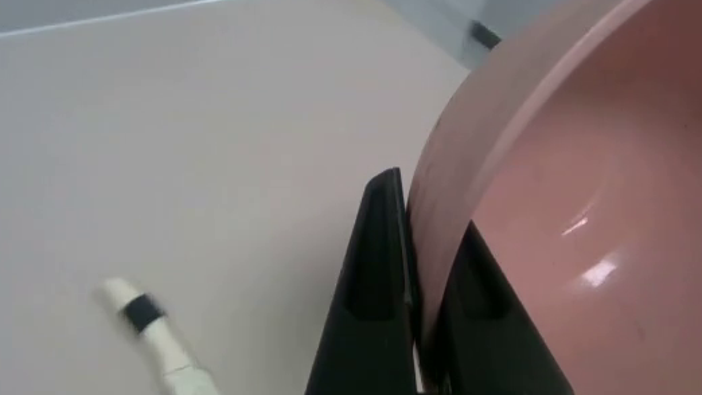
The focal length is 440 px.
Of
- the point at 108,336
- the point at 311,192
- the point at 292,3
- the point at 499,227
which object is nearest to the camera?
the point at 499,227

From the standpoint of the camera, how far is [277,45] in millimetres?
555

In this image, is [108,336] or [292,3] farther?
[292,3]

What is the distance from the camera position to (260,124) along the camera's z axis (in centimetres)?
46.6

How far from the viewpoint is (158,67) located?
1.549 ft

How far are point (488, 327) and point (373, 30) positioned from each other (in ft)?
2.082

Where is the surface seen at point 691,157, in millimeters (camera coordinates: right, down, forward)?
(112, -13, 136)

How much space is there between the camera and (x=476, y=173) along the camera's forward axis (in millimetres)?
72

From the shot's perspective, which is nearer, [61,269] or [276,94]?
[61,269]

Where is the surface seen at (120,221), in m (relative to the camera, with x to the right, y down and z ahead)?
(-0.183, 0.019, 0.358)

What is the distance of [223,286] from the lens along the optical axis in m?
0.349

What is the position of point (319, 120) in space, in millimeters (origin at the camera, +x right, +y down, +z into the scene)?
(-35, -86, 495)

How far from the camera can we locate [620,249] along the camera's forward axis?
0.480 ft

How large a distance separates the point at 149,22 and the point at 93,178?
0.230 metres

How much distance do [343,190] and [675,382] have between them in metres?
0.340

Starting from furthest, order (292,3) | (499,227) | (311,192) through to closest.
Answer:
(292,3)
(311,192)
(499,227)

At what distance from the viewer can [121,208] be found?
1.194ft

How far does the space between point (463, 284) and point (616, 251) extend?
0.320ft

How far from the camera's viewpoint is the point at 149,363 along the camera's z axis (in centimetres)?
30.1

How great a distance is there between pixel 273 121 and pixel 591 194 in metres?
0.376

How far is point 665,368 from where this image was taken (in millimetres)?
134

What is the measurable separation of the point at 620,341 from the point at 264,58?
486mm

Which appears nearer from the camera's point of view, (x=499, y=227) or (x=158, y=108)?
(x=499, y=227)
